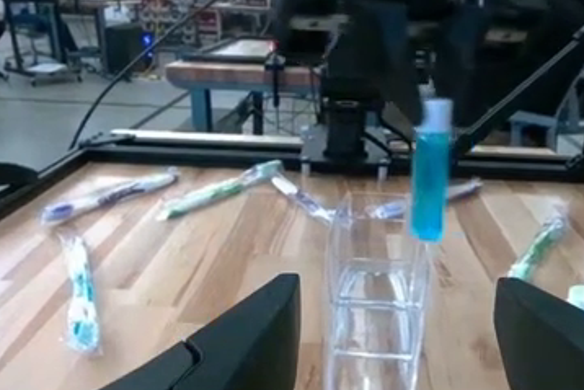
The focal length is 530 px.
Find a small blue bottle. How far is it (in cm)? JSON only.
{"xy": [431, 170], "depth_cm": 33.6}
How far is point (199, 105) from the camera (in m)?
1.88
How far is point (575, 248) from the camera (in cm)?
56.6
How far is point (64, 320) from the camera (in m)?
0.40
